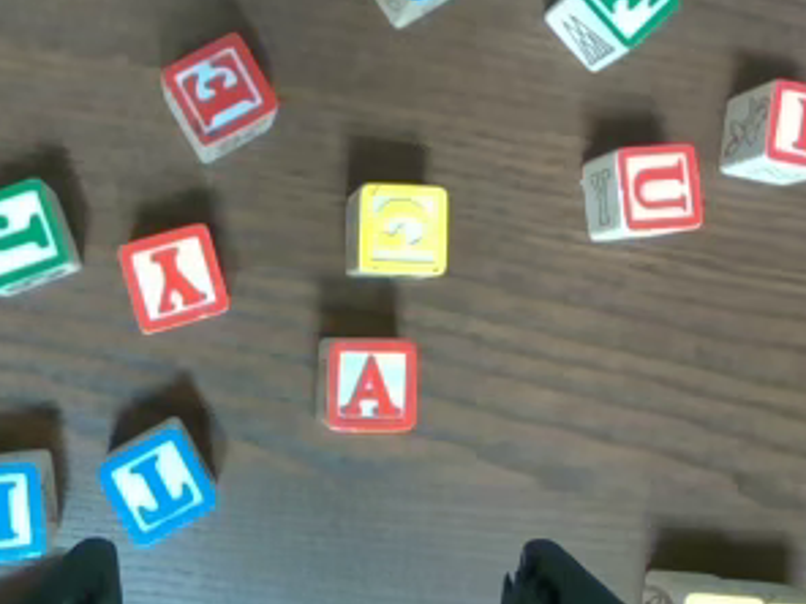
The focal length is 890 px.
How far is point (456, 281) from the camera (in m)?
0.333
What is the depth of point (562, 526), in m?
0.334
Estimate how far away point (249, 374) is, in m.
0.323
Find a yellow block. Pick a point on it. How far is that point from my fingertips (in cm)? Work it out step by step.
Where the fingertips would meet: pixel (299, 591), depth ~ 9.5 cm
Yellow block: pixel (401, 210), depth ~ 30.1 cm
Forward = object depth - fingertip depth = 30.1 - 9.5 = 20.6 cm
Right of the fingertips ~ 3.2 cm
Down from the fingertips ~ -5.7 cm
Total distance = sqrt(forward**2 + right**2 + down**2) = sqrt(20.6**2 + 3.2**2 + (-5.7)**2) = 21.6 cm
